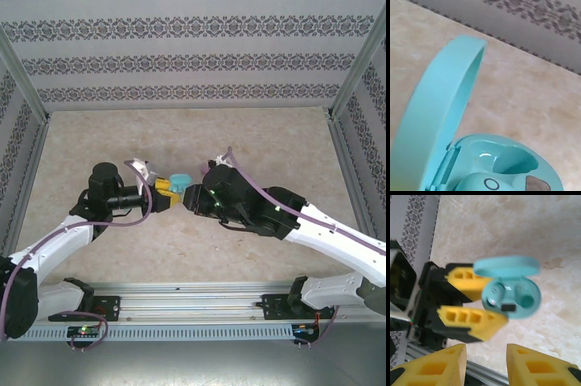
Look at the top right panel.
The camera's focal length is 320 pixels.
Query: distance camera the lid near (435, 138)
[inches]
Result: 3 inches.
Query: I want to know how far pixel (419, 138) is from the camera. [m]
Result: 0.07 metres.
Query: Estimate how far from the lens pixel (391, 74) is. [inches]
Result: 20 inches.
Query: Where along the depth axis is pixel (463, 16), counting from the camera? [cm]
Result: 78 centimetres.
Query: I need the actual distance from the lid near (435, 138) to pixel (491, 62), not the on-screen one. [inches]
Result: 22 inches.
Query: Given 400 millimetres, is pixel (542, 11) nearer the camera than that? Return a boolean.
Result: False
